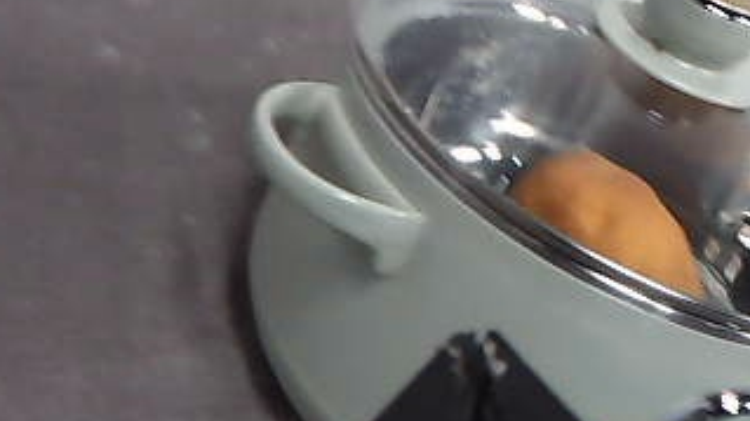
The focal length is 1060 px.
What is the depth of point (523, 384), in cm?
11.5
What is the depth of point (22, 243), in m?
0.42
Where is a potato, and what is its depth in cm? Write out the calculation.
Position in the image: (600, 212)
Endpoints: (534, 165), (697, 263)
Span in the image = sqrt((697 - 534)^2 + (263 - 165)^2) = 190 px
Real span ≈ 7.6 cm
Depth = focal length * real span / span in the image = 1060 * 7.6 / 190 = 42.4 cm
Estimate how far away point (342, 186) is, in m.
0.34
